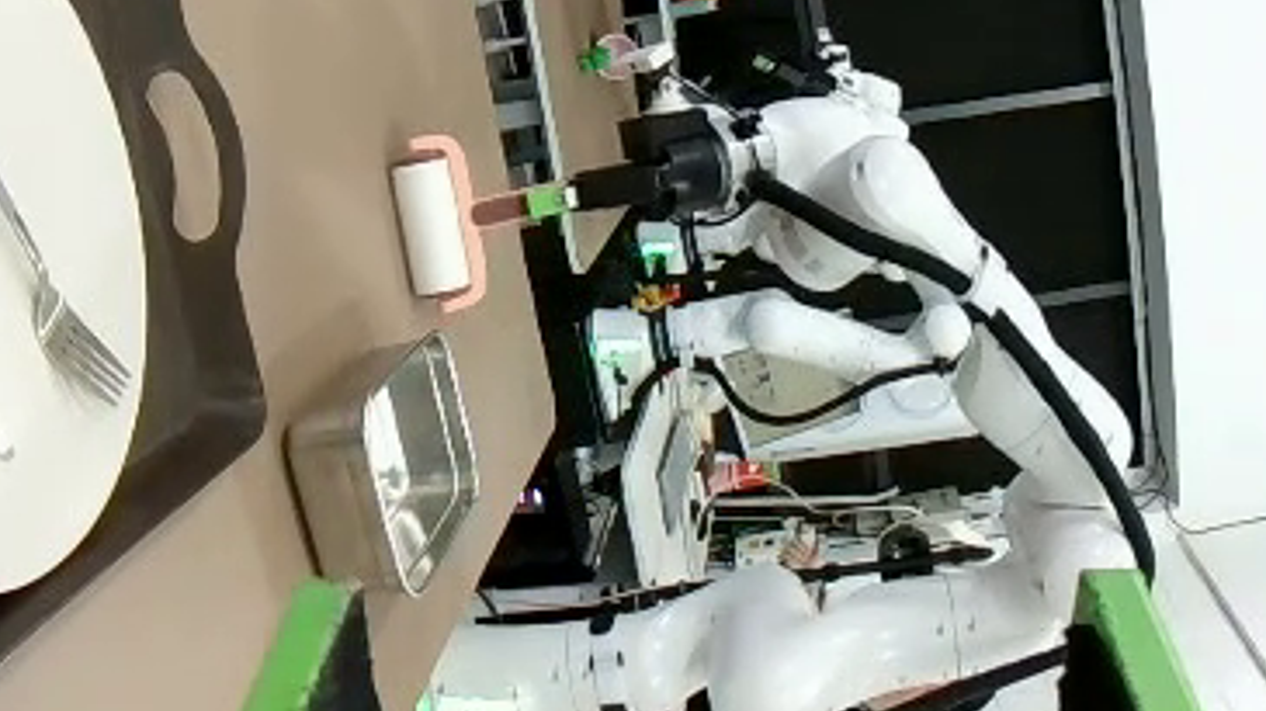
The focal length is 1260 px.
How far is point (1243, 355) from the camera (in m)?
4.79
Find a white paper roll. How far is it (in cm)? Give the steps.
Position in the image: (424, 192)
Edges: (419, 161), (445, 293)
Apparent size = √((445 − 419)² + (293 − 161)²) = 135 px
Actual size ≈ 10.2 cm
Depth = focal length × actual size / apparent size = 1260 × 10.2 / 135 = 95.2 cm
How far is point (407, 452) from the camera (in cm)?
83.7
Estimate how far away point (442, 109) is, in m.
1.09
